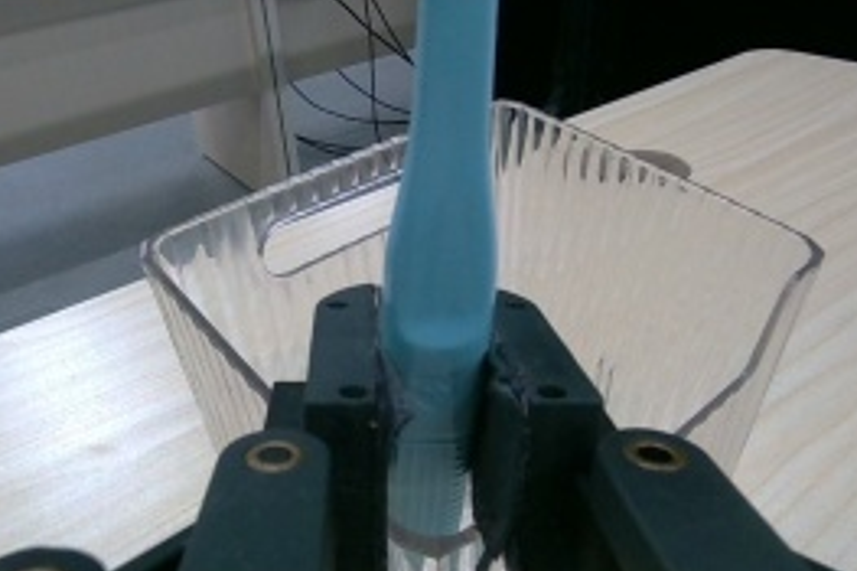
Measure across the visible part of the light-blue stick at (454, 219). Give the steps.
Actual size ≈ 1.1 cm
Edge pixels: (394, 217), (492, 221)
Size in pixels = √((492 - 394)² + (221 - 217)²) = 98 px
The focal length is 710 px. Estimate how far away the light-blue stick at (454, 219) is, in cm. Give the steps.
Depth = focal length × actual size / size in pixels = 710 × 1.1 / 98 = 8.0 cm
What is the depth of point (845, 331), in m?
0.280
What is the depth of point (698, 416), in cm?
13.2
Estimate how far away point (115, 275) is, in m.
1.687
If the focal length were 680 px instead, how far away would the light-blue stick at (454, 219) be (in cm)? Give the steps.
Depth = focal length × actual size / size in pixels = 680 × 1.1 / 98 = 7.6 cm
